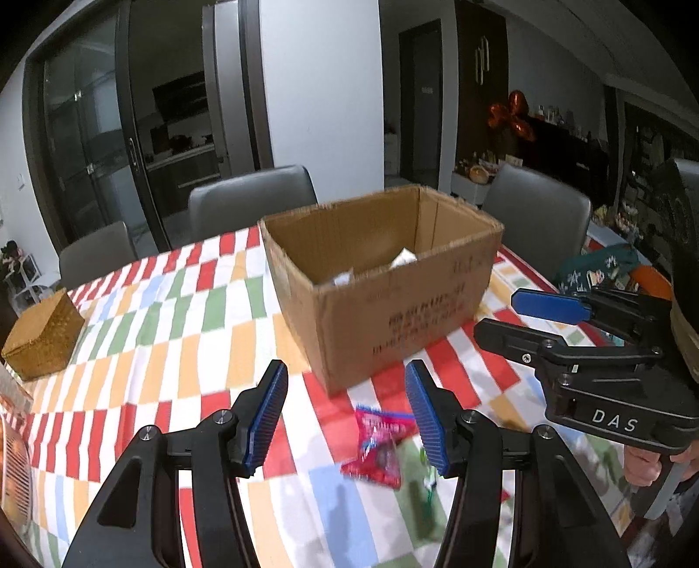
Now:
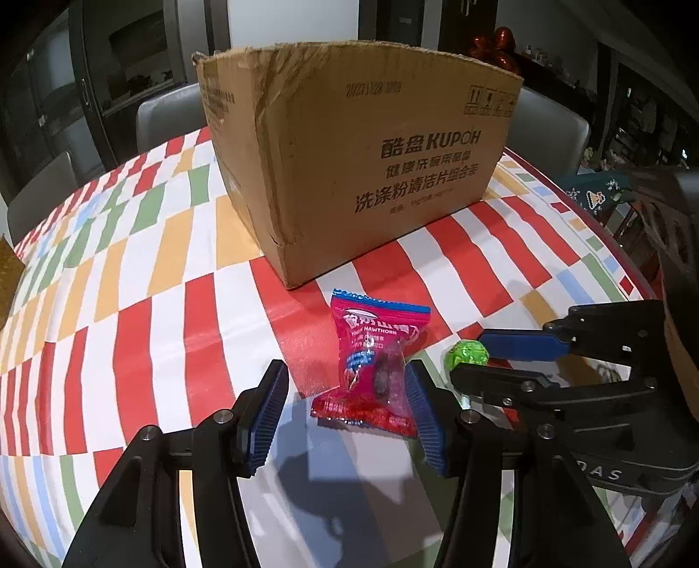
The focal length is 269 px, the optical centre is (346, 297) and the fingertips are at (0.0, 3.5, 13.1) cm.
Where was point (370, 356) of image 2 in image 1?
[375, 441]
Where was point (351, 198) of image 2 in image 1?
[370, 349]
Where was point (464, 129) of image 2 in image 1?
[450, 290]
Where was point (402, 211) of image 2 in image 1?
[406, 345]
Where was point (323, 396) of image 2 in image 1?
[347, 463]
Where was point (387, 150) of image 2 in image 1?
[392, 321]
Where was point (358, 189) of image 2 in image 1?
[374, 344]
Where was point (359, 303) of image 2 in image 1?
[371, 413]
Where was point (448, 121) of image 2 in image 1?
[437, 289]
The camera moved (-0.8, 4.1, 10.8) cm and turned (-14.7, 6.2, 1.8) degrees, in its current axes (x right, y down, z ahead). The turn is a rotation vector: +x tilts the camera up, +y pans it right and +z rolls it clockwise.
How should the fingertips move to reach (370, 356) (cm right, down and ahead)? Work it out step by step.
Same point in image 1: (375, 441)
Lens distortion: too large to triangulate
Estimated depth: about 12.6 cm
Right of the camera = (x - centre x) * depth / focal length = (370 - 346) * 12.6 / 269 = 1.1 cm
Down from the camera = (y - centre y) * depth / focal length = (356 - 297) * 12.6 / 269 = 2.8 cm
Offset = (right, down, depth) - fingertips = (1.1, 2.8, 12.6) - (0.0, 3.5, 13.1) = (1.1, -0.7, -0.5) cm
Is that point where the fingertips would close? yes
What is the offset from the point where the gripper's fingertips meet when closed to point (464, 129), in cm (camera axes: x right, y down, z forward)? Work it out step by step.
Same point in image 1: (450, 290)
Lens distortion: too large to triangulate
Estimated depth: about 15.0 cm
Right of the camera: about 8.4 cm
Down from the camera: about -11.9 cm
Offset = (right, down, depth) - fingertips = (8.4, -11.9, 15.0) - (0.0, 3.5, 13.1) = (8.4, -15.4, 1.9) cm
Is that point where the fingertips would close? no
